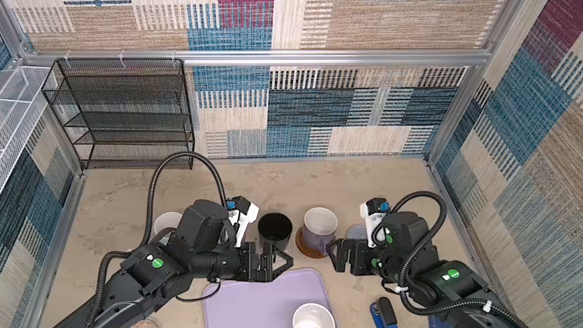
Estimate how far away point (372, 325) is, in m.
0.891
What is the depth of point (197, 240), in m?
0.541
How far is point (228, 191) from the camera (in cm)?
114.9
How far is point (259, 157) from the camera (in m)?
1.269
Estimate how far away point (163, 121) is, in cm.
114.9
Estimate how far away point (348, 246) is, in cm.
70.7
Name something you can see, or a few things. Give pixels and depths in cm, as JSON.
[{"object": "white speckled mug", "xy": [313, 324], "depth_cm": 86.6}, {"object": "black mug", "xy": [271, 223], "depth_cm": 94.2}, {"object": "black wire shelf rack", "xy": [117, 113], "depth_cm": 111.4}, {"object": "blue black stapler", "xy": [385, 320], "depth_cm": 84.8}]
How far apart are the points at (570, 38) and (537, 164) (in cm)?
26.0
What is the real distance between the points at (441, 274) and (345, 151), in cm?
76.7
